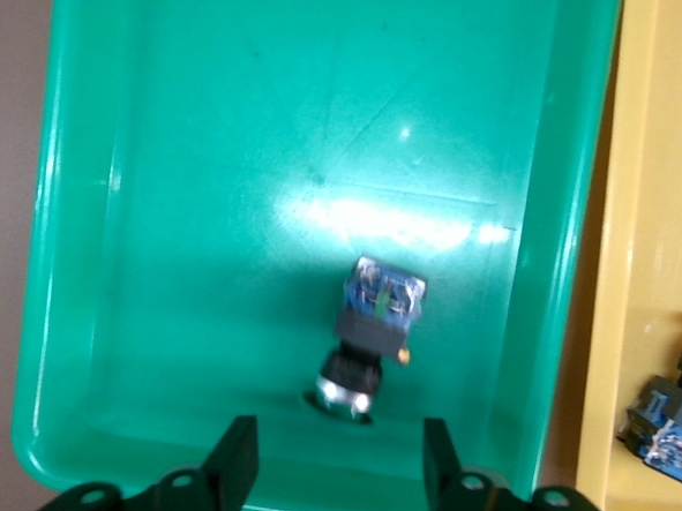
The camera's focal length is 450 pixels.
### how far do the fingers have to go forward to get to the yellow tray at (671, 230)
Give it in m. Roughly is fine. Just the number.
0.07

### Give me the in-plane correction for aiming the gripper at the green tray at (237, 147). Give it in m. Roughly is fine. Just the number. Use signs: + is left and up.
[+0.06, +0.12]

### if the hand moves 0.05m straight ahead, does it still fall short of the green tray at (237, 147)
Yes

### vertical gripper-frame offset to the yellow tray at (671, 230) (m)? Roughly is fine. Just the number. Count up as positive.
+0.08

